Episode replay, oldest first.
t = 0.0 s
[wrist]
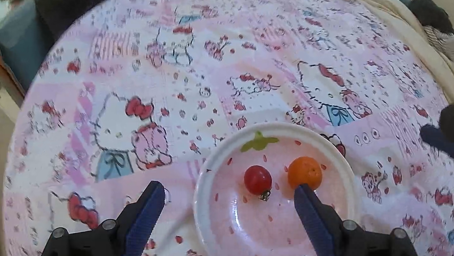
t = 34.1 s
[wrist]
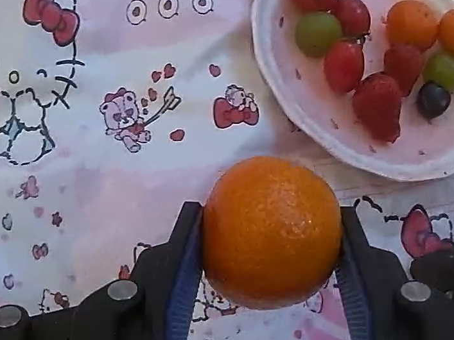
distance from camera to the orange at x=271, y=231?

About 9.9 centimeters.

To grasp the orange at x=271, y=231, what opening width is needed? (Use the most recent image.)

About 3.8 centimeters.

